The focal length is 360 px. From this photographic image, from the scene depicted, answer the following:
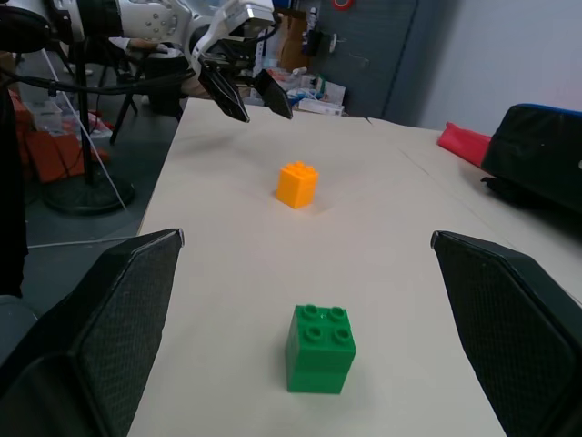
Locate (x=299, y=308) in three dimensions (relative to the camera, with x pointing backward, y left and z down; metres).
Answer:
(-0.199, -0.007, 0.050)

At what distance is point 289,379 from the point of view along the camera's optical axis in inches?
7.73

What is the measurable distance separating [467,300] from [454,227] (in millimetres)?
358

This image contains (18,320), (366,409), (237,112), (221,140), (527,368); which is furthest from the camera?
(221,140)

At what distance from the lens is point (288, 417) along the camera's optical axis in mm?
189

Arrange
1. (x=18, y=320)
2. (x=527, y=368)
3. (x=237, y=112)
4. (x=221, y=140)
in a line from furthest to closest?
(x=221, y=140)
(x=237, y=112)
(x=18, y=320)
(x=527, y=368)

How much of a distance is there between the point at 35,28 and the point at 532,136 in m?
0.575

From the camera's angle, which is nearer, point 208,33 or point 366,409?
point 366,409

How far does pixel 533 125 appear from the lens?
0.463m

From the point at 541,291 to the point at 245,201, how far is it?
32.4 centimetres

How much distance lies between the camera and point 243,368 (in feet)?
0.683

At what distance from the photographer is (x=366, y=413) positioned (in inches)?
7.77

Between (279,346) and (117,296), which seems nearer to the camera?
(117,296)

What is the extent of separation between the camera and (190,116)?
572 mm

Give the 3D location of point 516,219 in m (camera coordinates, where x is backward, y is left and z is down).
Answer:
(-0.456, -0.294, 0.003)

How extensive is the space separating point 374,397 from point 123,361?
18.0cm

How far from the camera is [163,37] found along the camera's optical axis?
0.402 m

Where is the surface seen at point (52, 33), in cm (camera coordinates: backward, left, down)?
(-35.5, 23.3, -18.3)

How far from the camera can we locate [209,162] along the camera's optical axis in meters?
0.440

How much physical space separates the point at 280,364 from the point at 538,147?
1.449 feet

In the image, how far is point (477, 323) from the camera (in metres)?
0.078

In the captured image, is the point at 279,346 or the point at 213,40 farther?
the point at 213,40

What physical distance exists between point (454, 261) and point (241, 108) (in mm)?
346
